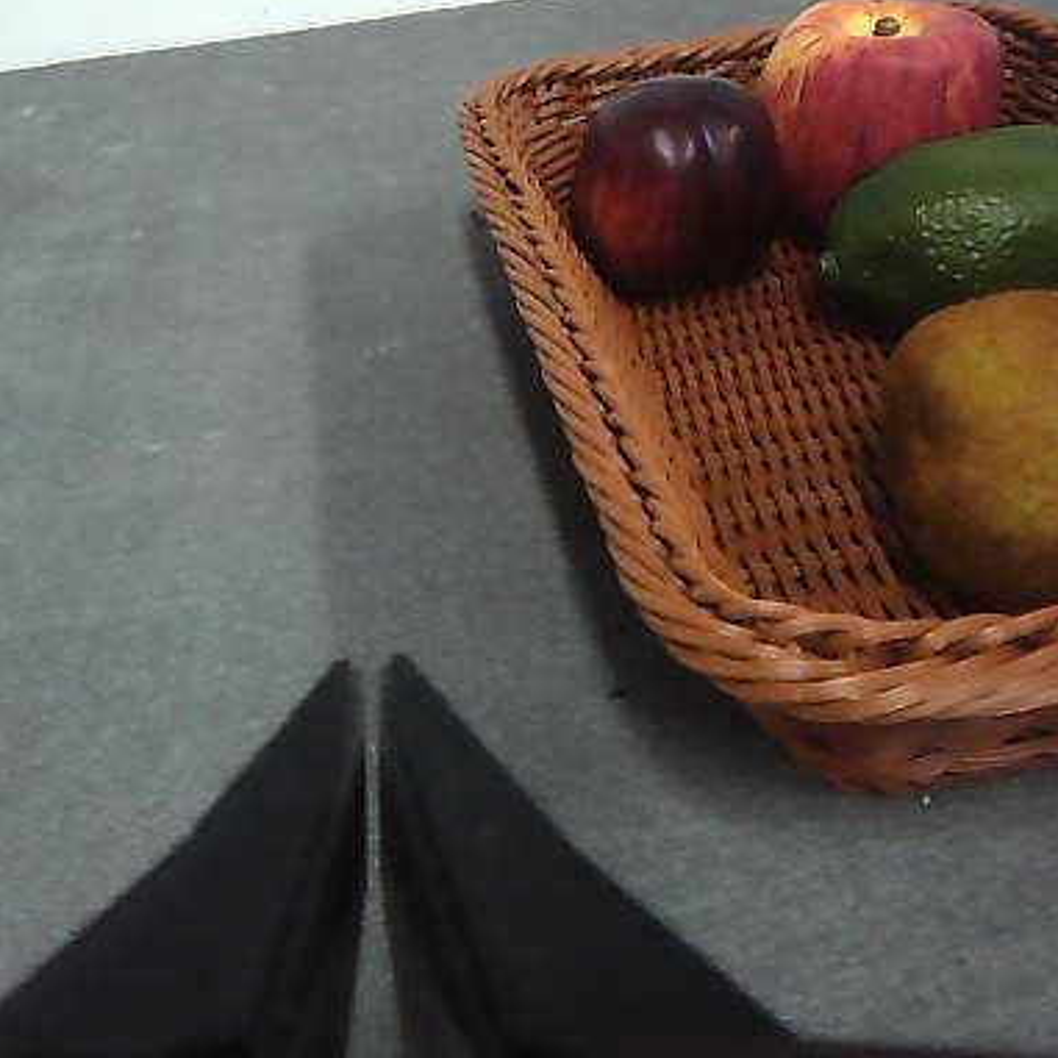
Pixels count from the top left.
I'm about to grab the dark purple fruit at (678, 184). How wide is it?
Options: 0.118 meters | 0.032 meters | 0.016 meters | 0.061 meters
0.061 meters
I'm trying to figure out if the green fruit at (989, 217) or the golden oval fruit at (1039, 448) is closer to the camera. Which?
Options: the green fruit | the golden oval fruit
the golden oval fruit
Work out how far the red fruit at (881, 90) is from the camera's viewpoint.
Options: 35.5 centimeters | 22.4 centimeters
35.5 centimeters
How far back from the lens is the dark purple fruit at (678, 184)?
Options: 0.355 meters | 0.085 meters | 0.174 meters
0.355 meters
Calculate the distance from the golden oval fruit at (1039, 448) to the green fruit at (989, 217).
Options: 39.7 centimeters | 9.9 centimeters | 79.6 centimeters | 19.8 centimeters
9.9 centimeters
